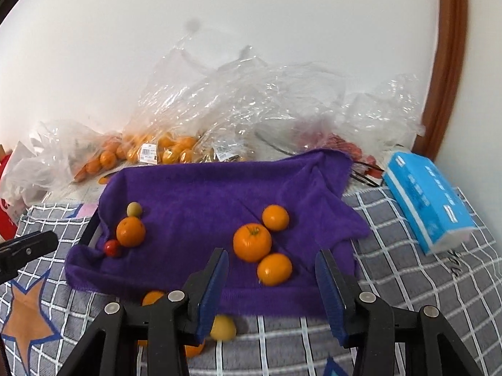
If the blue tissue pack gets towed away from the middle of the image, which side goes last, left or right? -> left
Sweeping your eyes across the image from left to right, which do you reach first, the small orange at (274, 270) or the blue tissue pack? -> the small orange
